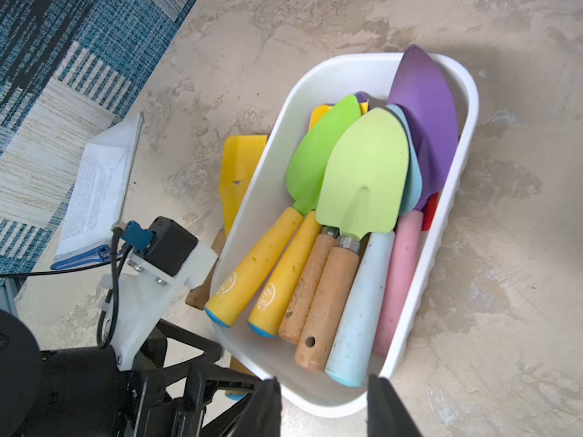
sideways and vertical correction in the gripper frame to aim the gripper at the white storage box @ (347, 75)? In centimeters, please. right by 2.1 centimeters and up by 6.9 centimeters
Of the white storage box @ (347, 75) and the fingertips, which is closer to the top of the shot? the white storage box @ (347, 75)
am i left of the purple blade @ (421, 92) yes
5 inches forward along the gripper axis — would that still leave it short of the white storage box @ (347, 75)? yes
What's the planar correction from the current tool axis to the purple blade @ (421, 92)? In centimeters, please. right by 7.3 centimeters and up by 6.2 centimeters
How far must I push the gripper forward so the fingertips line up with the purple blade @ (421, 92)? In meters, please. approximately 0.186 meters
